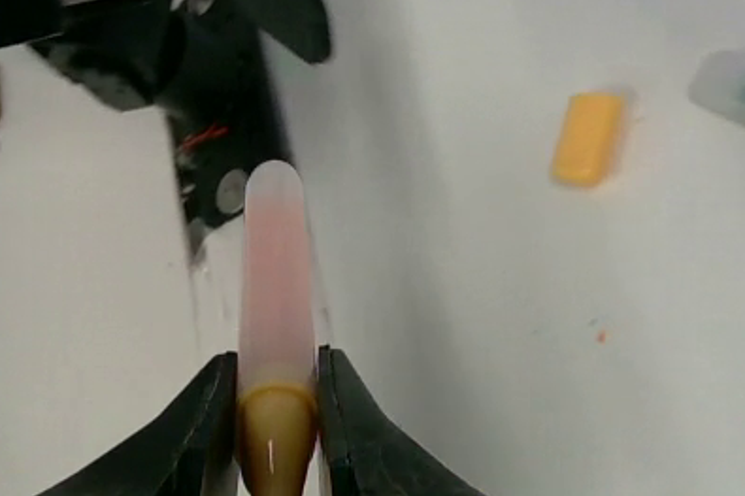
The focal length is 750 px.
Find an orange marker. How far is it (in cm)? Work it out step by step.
Pixel: (276, 347)
Edge pixels: (238, 366), (314, 366)
Apparent size = 314 - 238 = 76 px
Physical size ≈ 1.3 cm
Depth = focal length · physical size / apparent size = 750 · 1.3 / 76 = 12.8 cm
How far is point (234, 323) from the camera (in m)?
0.474
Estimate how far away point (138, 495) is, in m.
0.078
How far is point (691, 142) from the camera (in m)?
0.315
